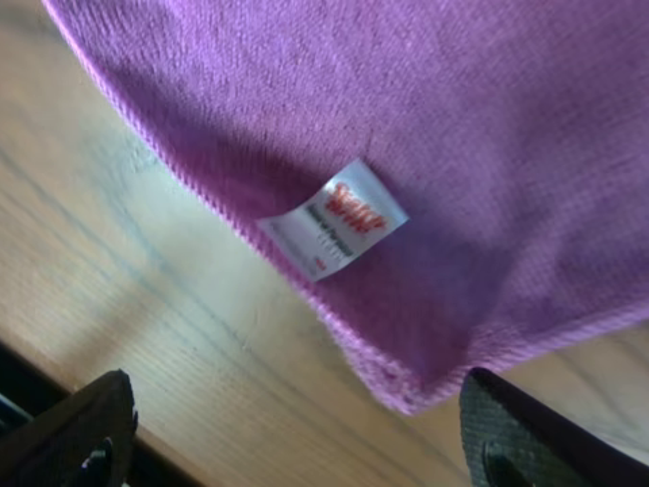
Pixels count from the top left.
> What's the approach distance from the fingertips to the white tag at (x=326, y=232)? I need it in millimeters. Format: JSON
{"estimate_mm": 34}
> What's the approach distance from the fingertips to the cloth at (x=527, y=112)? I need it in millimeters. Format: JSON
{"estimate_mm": 27}
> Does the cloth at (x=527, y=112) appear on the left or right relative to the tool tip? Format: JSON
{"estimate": "right"}
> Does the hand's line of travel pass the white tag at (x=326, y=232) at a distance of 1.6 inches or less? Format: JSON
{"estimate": true}
